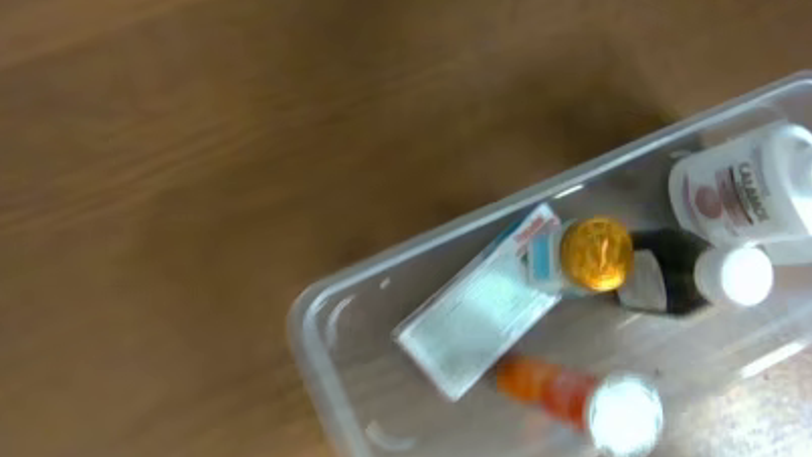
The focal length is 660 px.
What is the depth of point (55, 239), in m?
0.395
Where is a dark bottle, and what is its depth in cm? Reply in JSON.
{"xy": [687, 276], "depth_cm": 34.8}
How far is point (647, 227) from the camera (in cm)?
43.8
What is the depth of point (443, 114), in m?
0.425
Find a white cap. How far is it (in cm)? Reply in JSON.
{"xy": [734, 267], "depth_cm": 31.8}
